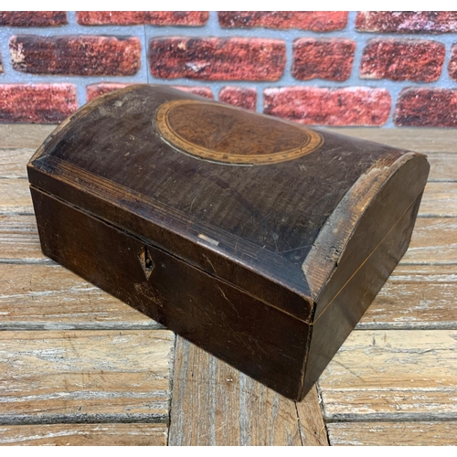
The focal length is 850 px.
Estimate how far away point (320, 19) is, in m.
0.817
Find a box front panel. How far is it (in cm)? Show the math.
Position in the image: (177, 294)
Endpoints: (35, 209), (301, 366)
Span in pixels = √((301 - 35)² + (366 - 209)²) = 309 px
Actual span ≈ 20.9 cm
Depth = focal length · actual span / span in pixels = 850 · 20.9 / 309 = 57.5 cm
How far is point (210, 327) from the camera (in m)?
0.573
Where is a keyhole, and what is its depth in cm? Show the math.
Position in the image: (146, 261)
Endpoints: (143, 246), (148, 278)
Span in pixels = √((148 - 143)² + (278 - 246)²) = 32 px
Actual span ≈ 2.2 cm
Depth = focal length · actual span / span in pixels = 850 · 2.2 / 32 = 58.4 cm
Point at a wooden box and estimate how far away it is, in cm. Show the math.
Position in the image: (228, 222)
Endpoints: (30, 164), (389, 271)
Span in pixels = √((389 - 30)² + (271 - 164)²) = 375 px
Actual span ≈ 25.2 cm
Depth = focal length · actual span / span in pixels = 850 · 25.2 / 375 = 57.1 cm
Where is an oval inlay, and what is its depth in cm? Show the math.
Position in the image: (231, 134)
Endpoints: (154, 120), (317, 147)
Span in pixels = √((317 - 154)² + (147 - 120)²) = 165 px
Actual span ≈ 11.9 cm
Depth = focal length · actual span / span in pixels = 850 · 11.9 / 165 = 61.3 cm
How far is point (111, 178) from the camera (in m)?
0.589
